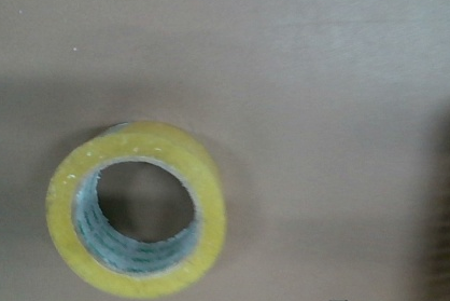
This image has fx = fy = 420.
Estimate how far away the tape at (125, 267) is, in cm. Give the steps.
Real span ~ 10.6 cm
Edges: (48, 227), (221, 194)
Apparent span = sqrt((221 - 48)**2 + (227 - 194)**2) = 176 px
Depth = focal length * real span / apparent span = 420 * 10.6 / 176 = 25.3 cm
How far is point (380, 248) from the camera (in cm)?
31.2
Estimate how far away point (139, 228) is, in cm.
30.1
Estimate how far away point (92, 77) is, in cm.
27.7
